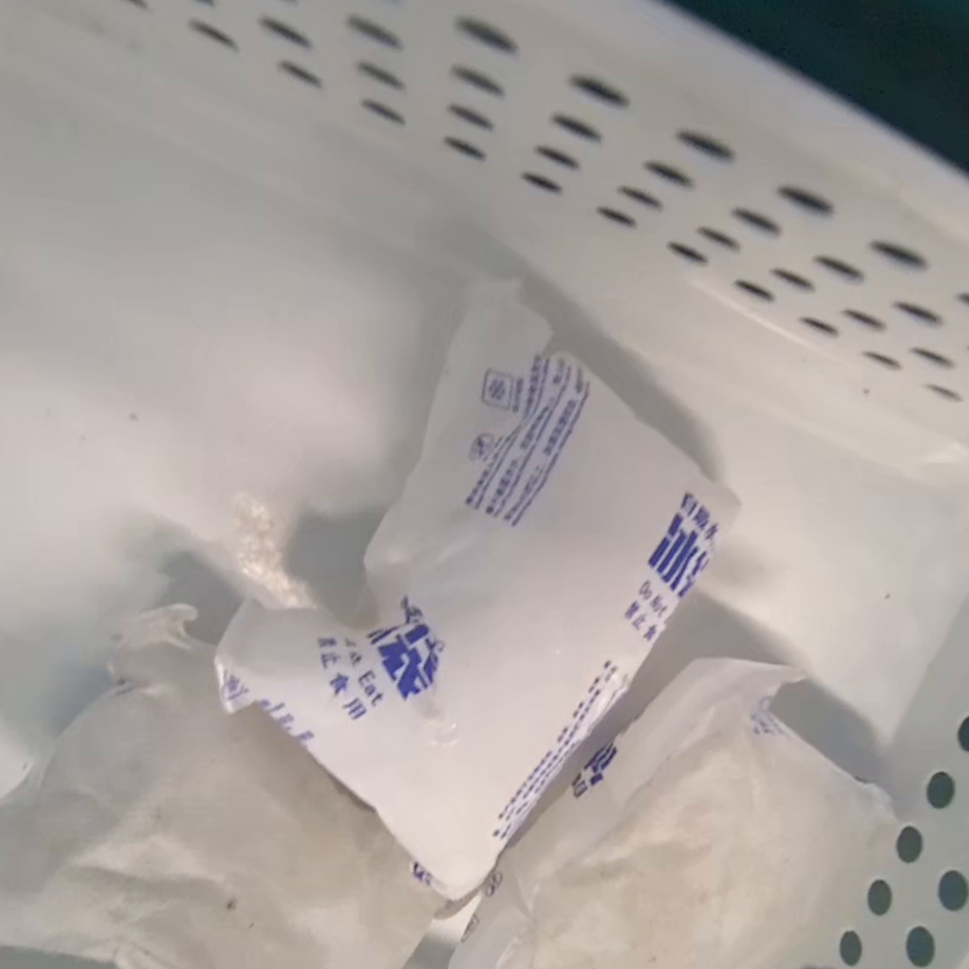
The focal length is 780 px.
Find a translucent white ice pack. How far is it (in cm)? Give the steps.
Location: (553, 527)
Edges: (338, 776), (618, 399)
Apparent size = √((618 - 338)² + (776 - 399)²) = 470 px
Physical size ≈ 8.5 cm
Depth = focal length · physical size / apparent size = 780 · 8.5 / 470 = 14.1 cm
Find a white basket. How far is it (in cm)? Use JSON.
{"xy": [141, 95], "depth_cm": 15.2}
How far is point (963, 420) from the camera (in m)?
0.166
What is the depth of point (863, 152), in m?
0.088
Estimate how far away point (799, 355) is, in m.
0.173
